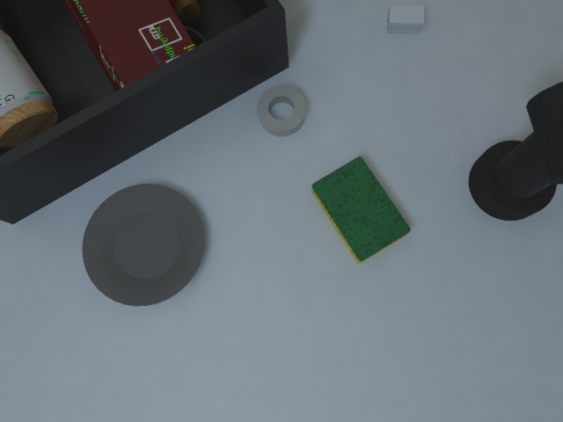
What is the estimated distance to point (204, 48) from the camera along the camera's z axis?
521 mm

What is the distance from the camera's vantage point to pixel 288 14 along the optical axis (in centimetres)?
66.1

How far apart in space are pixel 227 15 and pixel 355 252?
36.2 cm

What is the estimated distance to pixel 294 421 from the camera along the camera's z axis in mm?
546

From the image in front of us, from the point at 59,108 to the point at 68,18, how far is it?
13.3 cm

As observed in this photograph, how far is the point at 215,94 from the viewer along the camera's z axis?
60.4 centimetres

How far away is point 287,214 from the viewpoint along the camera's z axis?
1.967 ft

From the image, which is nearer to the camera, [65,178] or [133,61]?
[133,61]

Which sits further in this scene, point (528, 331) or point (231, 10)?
point (231, 10)

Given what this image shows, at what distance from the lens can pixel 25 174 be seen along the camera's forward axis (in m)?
0.54

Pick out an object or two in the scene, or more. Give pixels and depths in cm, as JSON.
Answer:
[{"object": "plate", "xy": [143, 244], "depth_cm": 59.6}]

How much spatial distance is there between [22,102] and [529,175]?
0.52m

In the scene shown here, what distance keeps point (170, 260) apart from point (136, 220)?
0.218 feet

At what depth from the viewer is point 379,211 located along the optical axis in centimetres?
56.6

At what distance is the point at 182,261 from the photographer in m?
0.58

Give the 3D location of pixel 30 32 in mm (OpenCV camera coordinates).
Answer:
(-341, -242, 672)

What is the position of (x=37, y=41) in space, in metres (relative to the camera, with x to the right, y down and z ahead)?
(-0.330, -0.229, 0.668)

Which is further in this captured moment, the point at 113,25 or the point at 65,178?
the point at 65,178
